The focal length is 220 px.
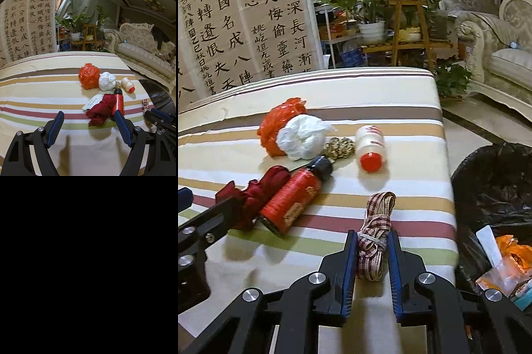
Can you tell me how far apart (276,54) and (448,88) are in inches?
40.90

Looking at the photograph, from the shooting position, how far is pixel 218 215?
10.8 cm

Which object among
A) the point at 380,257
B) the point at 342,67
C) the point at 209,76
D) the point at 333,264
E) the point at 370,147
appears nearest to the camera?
the point at 333,264

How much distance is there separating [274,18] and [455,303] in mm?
1152

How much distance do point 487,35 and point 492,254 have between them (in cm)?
149.5

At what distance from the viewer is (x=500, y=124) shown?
120.2 cm

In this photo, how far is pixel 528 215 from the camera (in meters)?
0.24

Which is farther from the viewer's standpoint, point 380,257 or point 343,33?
point 343,33

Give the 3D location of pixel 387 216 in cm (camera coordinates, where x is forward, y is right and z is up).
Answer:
(12.8, 1.9, -2.4)

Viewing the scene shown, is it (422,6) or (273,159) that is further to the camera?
(422,6)

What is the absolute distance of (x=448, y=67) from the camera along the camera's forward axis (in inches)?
50.57

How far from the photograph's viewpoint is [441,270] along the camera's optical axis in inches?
4.44

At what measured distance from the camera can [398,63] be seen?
1.21 meters

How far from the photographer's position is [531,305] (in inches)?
6.95

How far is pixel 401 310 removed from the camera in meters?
0.06

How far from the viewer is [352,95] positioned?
0.969 feet

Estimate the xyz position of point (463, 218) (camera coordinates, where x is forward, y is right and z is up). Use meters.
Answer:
(0.267, 0.147, -0.057)

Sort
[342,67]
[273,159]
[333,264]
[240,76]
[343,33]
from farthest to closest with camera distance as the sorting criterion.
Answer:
[342,67]
[343,33]
[240,76]
[273,159]
[333,264]

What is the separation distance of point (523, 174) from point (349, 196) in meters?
0.31

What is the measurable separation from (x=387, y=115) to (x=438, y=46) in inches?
45.82

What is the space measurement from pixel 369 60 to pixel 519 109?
1.13 metres

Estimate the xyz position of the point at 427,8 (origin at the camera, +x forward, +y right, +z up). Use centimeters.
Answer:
(90.4, 38.0, 96.4)

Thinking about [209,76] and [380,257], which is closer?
[380,257]
